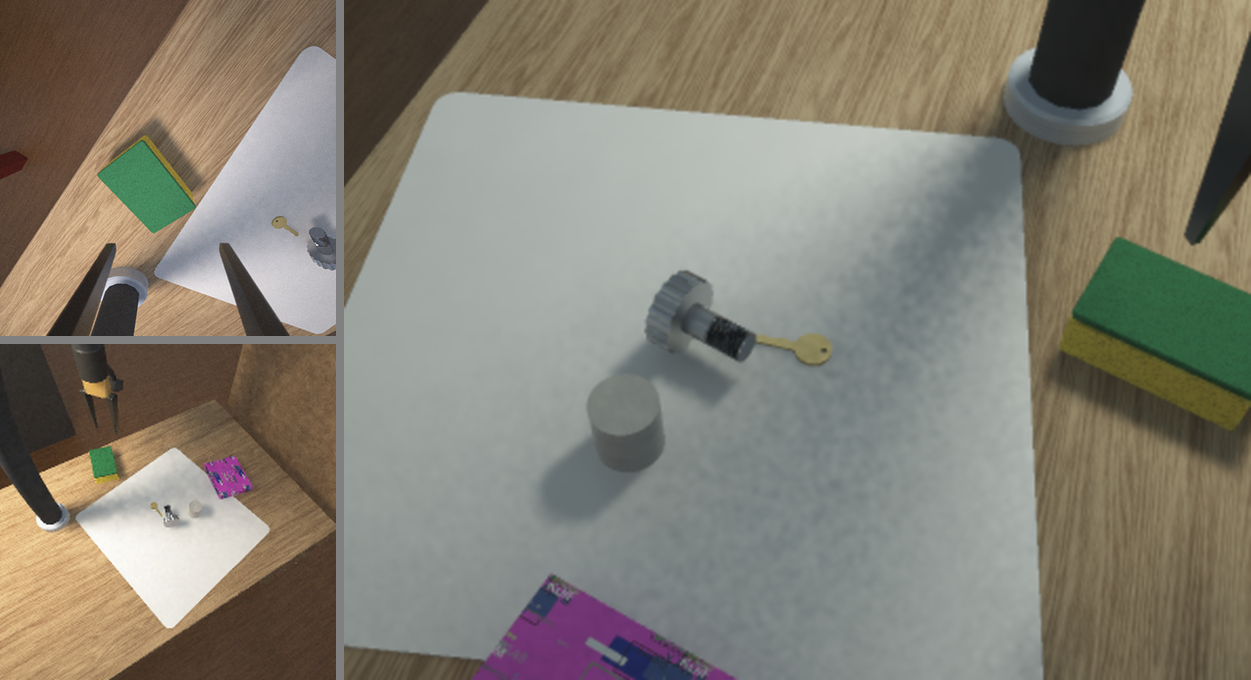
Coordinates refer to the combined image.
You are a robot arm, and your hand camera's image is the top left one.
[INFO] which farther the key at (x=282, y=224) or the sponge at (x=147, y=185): the key
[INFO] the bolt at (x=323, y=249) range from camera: 25.6 cm
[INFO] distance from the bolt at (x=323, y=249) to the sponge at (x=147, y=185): 27.9 cm
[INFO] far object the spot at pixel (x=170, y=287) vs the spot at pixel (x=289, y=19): the spot at pixel (x=170, y=287)
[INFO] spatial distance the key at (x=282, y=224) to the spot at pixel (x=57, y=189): 146.8 cm
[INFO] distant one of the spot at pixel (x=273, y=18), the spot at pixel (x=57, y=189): the spot at pixel (x=57, y=189)
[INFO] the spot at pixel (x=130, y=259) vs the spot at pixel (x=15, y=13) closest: the spot at pixel (x=130, y=259)
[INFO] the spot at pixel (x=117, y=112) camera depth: 21.7 cm
